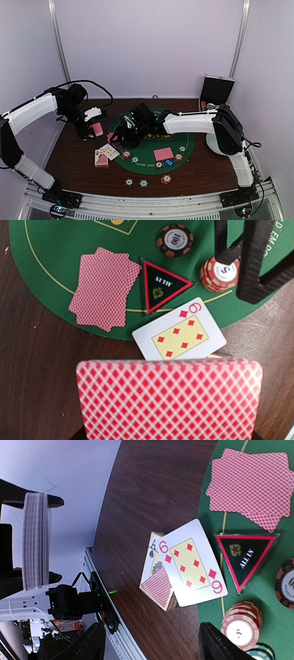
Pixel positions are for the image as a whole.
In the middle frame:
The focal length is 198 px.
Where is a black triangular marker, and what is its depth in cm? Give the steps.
Pixel: (163, 284)
Opposite edges: (144, 287), (191, 285)
Size in pixels = sqrt((191 - 144)^2 + (287 - 285)^2) = 47 px
True size: about 5.2 cm
Depth = focal length * true size / size in pixels = 198 * 5.2 / 47 = 21.9 cm
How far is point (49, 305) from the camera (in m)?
0.231
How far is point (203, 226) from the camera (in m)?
0.221
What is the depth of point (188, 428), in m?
0.062
